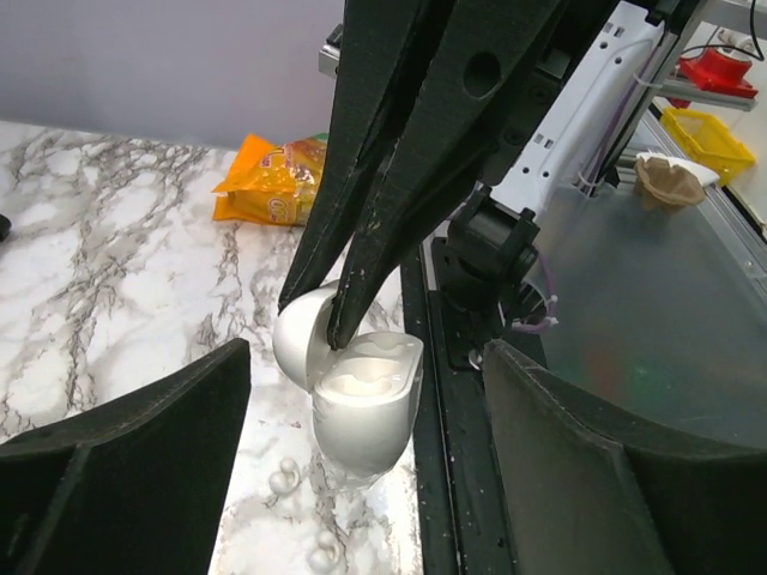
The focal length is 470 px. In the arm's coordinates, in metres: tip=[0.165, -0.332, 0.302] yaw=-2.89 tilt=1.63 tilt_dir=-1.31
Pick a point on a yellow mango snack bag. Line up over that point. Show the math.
Yellow mango snack bag: pixel (270, 186)
Spot straight below the gripper: (366, 352)
Offset right in the picture ~ -0.100 m
Offset up in the picture ~ 0.376 m
Picture right, in the arm's axes = (cos(yaw), sin(yaw)) = (cos(-2.89), sin(-2.89)) = (-0.969, -0.249)
Picture up, in the arm's axes = (-sin(yaw), cos(yaw)) = (0.249, -0.969)
Move = offset right * picture right + offset up * picture up = -0.100 * (-0.969, -0.249) + 0.376 * (0.249, -0.969) = (0.191, -0.339) m
New position = tip + move = (0.165, -0.332) + (0.191, -0.339) = (0.356, -0.671) m
Distance to move = sqrt(0.191**2 + (-0.339)**2) = 0.389 m
Lined up already (within 0.02 m)? 0.389 >= 0.02, so no
